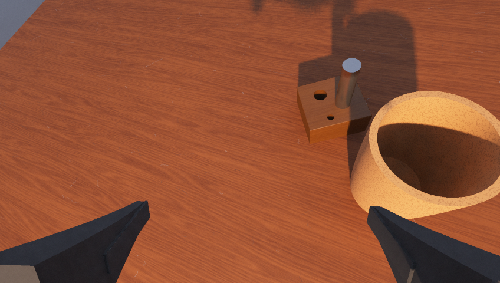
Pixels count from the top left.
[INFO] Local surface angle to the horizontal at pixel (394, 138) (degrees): 87
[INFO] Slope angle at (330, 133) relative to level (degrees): 90
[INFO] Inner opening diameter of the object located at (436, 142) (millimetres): 66
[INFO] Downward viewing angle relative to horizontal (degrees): 63
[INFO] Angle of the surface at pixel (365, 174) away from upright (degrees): 1
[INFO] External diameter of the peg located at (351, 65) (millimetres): 15
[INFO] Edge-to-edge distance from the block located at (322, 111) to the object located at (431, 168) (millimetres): 28
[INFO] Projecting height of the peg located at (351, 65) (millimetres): 57
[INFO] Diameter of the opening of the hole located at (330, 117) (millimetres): 7
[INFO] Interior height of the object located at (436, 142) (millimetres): 101
